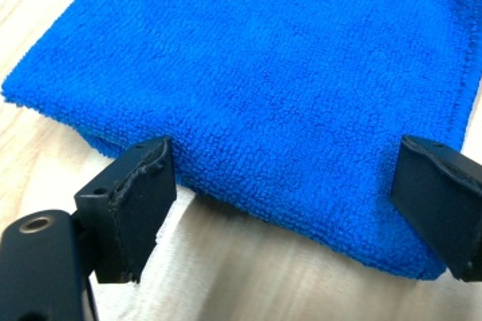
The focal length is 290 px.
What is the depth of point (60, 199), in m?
0.114
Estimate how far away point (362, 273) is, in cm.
9.3
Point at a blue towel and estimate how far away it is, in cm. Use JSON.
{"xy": [284, 86], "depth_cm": 10.7}
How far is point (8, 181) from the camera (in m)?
0.119
